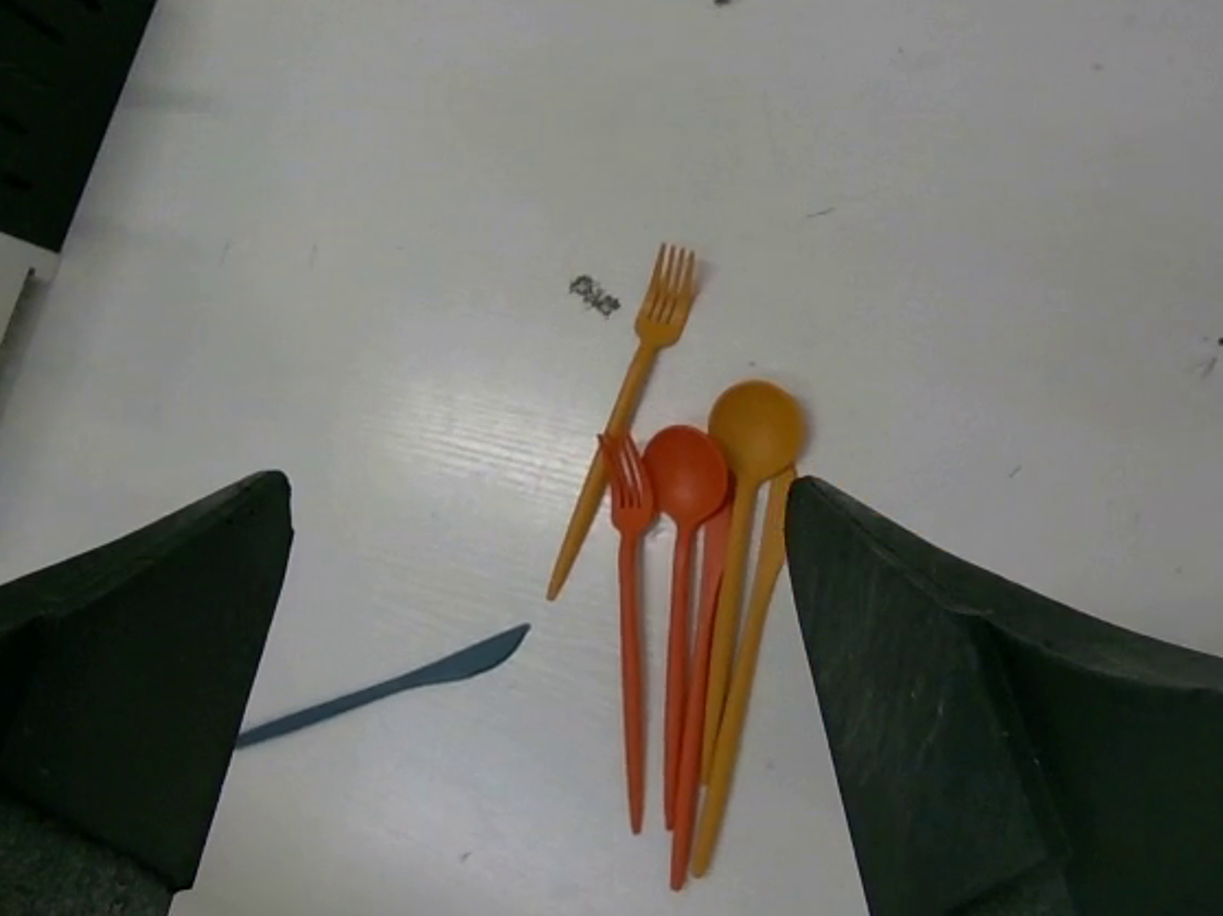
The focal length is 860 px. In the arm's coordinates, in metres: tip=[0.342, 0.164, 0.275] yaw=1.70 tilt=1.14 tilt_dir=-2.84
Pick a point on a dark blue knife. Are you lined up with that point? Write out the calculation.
Dark blue knife: at (395, 682)
Spot straight below the gripper: (756, 555)
Gap right in the image ≈ -0.180 m
Gap up in the image ≈ -0.060 m
Image right, in the arm's axes = (cos(yaw), sin(yaw)) = (cos(1.70), sin(1.70)) = (-0.129, 0.992)
Image up, in the arm's axes = (-sin(yaw), cos(yaw)) = (-0.992, -0.129)
Move = gap right * image right + gap up * image up = -0.180 * (-0.129, 0.992) + (-0.060) * (-0.992, -0.129) = (0.083, -0.171) m
New position = tip + move = (0.342, 0.164) + (0.083, -0.171) = (0.425, -0.007) m
Distance to move = sqrt(0.083^2 + (-0.171)^2) = 0.190 m
Lined up (within 0.02 m)? 0.190 >= 0.02, so no
